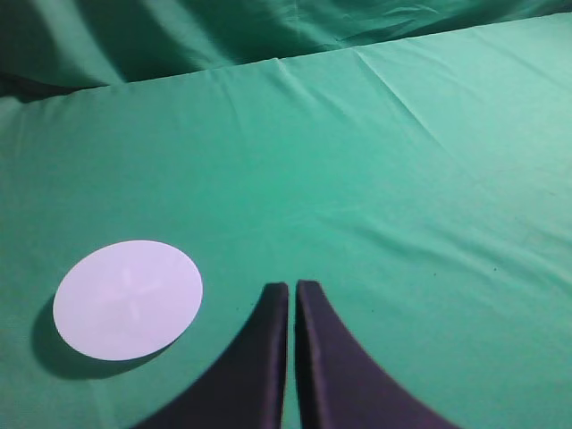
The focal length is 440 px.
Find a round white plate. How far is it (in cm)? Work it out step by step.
Location: (128, 299)
Edge pixels: (54, 300), (201, 300)
Size in pixels = 201 - 54 = 147 px
Physical size ~ 11.8 cm
Depth = focal length * physical size / size in pixels = 440 * 11.8 / 147 = 35.3 cm
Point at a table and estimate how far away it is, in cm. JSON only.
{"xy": [375, 161], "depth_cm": 50.7}
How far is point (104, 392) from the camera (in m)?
0.321
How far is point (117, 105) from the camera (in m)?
0.625
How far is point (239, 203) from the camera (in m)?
0.464
